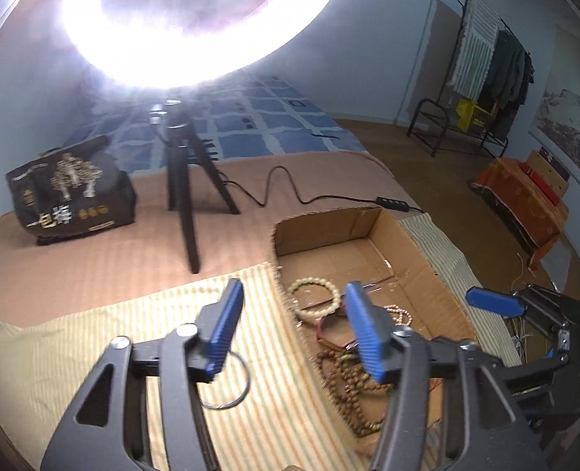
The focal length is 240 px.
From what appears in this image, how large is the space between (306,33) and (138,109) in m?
1.098

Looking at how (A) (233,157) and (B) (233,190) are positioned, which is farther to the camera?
(A) (233,157)

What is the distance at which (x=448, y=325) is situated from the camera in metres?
0.219

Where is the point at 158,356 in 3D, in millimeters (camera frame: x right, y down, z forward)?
(-46, 43, 66)

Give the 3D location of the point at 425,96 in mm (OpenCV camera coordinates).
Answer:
(1218, -1242, 1595)

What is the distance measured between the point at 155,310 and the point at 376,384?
0.251m

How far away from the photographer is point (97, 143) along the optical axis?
0.688ft

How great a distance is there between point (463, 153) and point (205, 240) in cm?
238.6

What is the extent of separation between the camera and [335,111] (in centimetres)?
157.3

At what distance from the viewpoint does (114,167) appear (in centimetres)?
24.2

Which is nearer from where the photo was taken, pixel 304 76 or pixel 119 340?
pixel 119 340

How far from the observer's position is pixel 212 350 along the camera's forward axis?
0.070 metres

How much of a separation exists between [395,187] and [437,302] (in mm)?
308

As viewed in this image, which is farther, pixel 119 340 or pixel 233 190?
pixel 233 190

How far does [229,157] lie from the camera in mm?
474

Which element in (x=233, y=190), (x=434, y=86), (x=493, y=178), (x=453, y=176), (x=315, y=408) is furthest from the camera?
(x=434, y=86)

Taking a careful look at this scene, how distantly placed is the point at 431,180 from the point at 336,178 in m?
1.078

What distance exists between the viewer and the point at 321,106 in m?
1.506

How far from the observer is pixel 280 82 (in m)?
1.060

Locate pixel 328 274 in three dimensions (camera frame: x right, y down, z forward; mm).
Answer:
(48, 48, 288)

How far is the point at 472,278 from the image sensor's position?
1.062 feet

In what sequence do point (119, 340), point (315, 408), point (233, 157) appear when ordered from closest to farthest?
point (119, 340) → point (315, 408) → point (233, 157)

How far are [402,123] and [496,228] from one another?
127.0 centimetres
